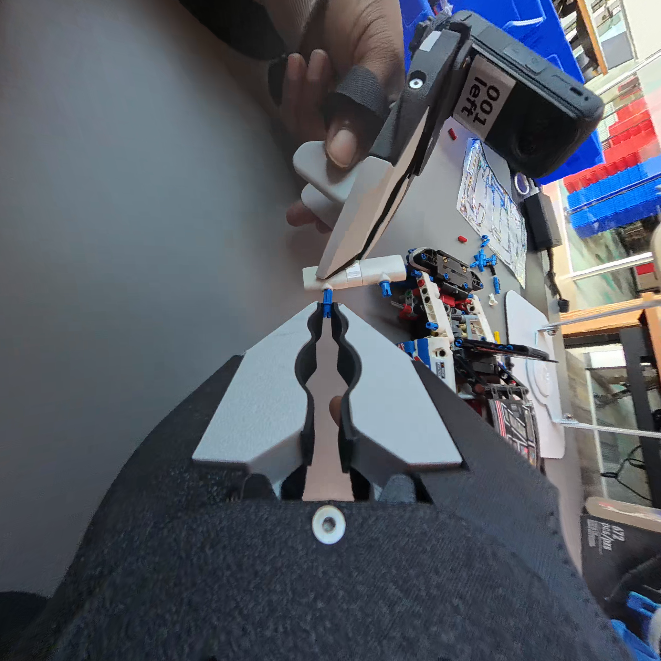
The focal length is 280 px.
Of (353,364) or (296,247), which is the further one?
(296,247)

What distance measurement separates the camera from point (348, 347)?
10.1 cm

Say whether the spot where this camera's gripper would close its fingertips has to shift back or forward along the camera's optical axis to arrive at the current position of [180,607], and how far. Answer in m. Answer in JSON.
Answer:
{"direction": "back", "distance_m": 0.112}

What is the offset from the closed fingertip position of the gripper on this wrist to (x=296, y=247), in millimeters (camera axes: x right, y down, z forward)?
(-24, -45, 46)

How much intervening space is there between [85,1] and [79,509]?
0.820 ft

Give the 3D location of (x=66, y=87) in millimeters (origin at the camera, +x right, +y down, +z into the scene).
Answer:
(-129, -118, 135)

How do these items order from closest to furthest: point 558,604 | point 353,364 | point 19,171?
point 558,604, point 353,364, point 19,171

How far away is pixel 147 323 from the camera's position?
0.137 meters

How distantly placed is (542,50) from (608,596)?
93.3cm

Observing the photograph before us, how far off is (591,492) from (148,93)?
3.667m

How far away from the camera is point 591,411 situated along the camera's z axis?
2.940 m

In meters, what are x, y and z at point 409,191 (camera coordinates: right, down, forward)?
(0.085, -0.151, 0.300)

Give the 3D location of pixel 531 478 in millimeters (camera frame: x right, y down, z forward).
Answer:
(44, 32, 61)

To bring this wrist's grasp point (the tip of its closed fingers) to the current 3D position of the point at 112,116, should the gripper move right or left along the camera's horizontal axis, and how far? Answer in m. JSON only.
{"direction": "left", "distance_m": 0.114}

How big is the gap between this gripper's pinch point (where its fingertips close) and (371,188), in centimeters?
6.1

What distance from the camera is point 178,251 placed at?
0.151m

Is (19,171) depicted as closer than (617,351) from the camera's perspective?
Yes

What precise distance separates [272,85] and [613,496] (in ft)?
11.176

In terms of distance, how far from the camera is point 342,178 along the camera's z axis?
149 mm

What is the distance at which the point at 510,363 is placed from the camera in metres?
0.358

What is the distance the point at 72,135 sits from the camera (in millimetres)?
133

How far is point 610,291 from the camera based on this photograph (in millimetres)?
4092

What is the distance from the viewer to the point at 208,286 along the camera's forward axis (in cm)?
15.7

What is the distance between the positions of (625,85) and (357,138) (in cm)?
611.3

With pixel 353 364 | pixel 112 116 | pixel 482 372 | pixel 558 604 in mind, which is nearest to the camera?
pixel 558 604

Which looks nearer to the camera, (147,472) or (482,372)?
(147,472)

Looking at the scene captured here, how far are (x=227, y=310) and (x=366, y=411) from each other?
0.378ft
